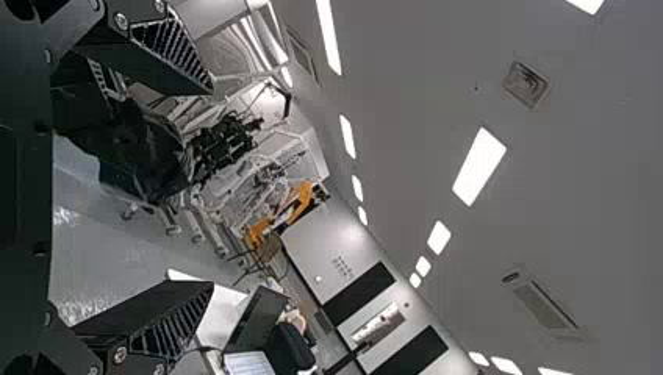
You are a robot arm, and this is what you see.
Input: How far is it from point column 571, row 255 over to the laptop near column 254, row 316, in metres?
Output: 2.751m
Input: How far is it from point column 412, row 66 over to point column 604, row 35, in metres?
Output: 1.708m
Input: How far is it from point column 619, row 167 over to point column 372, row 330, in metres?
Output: 7.132m
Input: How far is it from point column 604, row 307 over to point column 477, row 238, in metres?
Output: 1.444m
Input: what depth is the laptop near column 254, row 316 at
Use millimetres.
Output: 1117mm or so.
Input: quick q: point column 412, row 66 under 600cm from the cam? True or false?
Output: True.
